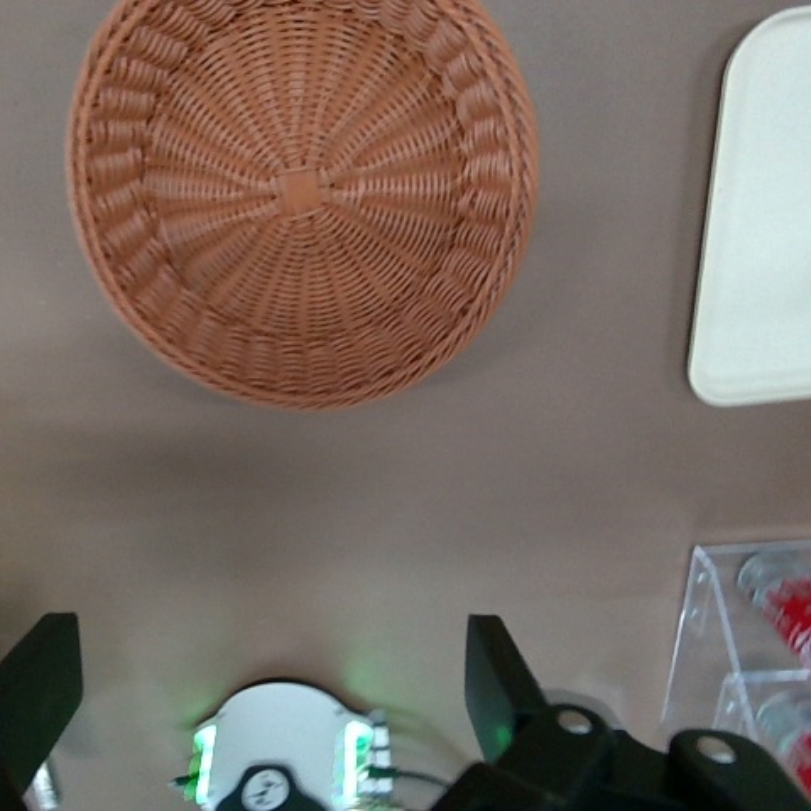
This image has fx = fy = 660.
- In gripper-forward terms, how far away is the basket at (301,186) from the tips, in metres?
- 0.313 metres
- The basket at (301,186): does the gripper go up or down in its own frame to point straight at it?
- up
